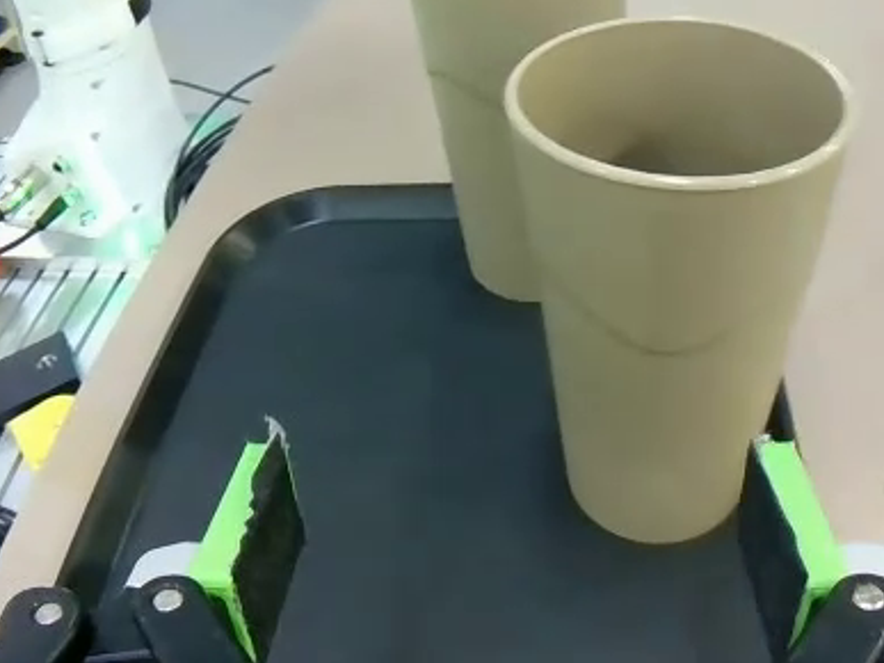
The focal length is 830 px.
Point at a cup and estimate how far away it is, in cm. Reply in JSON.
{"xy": [679, 142], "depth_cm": 24.7}
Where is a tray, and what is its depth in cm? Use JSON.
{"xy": [462, 597], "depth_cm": 25.9}
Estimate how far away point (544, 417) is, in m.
0.318
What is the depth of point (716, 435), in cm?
22.8
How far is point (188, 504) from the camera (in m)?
0.294
